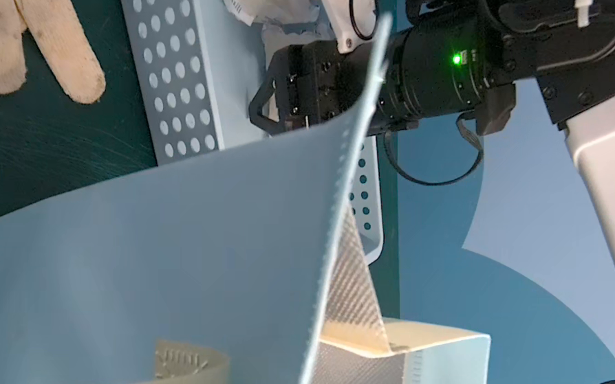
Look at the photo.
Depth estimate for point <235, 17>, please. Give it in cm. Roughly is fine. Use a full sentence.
The distance between the lens and point <235, 17> is 44 cm.
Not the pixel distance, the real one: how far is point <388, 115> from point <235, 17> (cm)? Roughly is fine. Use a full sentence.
Point <235, 17> lies at a distance from point <388, 115> of about 18 cm.
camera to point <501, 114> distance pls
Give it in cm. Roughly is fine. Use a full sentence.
The z-distance from the camera to point <501, 114> is 31 cm.
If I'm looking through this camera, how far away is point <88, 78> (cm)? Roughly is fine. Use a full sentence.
From where the picture was taken, point <88, 78> is about 31 cm away.
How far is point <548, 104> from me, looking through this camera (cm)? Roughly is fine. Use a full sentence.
Along the camera's viewing axis, point <548, 104> is 28 cm out.
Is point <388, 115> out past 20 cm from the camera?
Yes.
